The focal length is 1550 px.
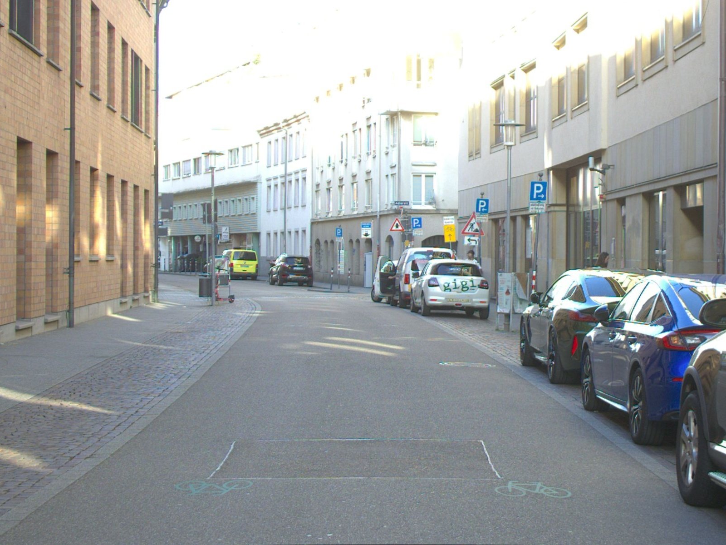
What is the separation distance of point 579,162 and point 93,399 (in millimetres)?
25013

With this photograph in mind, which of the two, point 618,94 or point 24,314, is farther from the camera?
point 618,94

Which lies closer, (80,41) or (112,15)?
(80,41)

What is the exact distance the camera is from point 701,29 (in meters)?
26.5

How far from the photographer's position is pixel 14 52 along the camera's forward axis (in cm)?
2503

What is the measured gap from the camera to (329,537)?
8260 mm

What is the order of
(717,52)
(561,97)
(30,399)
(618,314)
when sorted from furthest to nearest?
(561,97) > (717,52) > (30,399) > (618,314)

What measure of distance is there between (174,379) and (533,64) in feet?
96.7

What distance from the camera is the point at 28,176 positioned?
1033 inches

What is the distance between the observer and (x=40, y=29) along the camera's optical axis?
91.8 ft

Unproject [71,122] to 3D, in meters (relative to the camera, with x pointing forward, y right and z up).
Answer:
(30.52, -5.72, 2.91)

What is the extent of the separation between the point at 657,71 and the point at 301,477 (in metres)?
20.5

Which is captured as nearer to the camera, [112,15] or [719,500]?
[719,500]

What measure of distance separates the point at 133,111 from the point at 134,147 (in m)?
1.01

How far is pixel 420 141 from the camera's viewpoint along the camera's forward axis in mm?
69216

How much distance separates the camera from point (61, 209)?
30855 millimetres

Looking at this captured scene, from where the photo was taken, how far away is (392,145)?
7296 centimetres

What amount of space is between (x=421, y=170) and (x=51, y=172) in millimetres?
41832

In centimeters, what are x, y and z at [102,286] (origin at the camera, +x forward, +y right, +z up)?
(3522, -587, -31)

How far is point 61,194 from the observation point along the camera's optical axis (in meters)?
30.9

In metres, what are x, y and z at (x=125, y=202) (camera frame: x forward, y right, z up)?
(39.96, -6.10, 1.78)

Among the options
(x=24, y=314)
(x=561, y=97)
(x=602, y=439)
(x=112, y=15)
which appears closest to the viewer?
(x=602, y=439)

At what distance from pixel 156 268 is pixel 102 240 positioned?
11.9m
